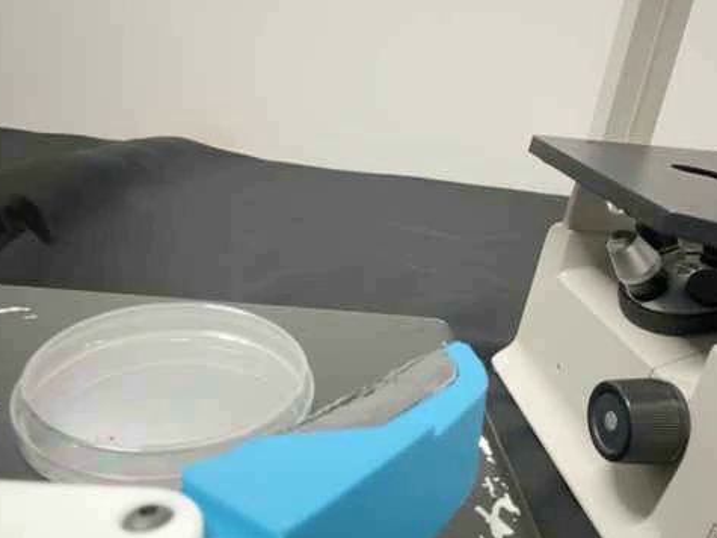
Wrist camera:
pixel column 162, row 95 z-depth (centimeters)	98.5
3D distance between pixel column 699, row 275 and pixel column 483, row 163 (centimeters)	67.2
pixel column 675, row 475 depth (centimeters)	31.7
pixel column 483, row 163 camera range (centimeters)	100.3
